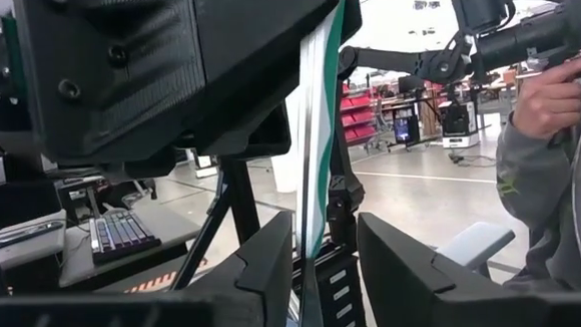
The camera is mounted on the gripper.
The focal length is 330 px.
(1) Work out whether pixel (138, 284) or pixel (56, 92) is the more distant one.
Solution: pixel (138, 284)
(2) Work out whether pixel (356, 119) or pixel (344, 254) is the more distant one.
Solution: pixel (356, 119)
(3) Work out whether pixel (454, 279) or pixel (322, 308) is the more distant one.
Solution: pixel (322, 308)
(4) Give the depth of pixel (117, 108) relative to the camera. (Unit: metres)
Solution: 0.086
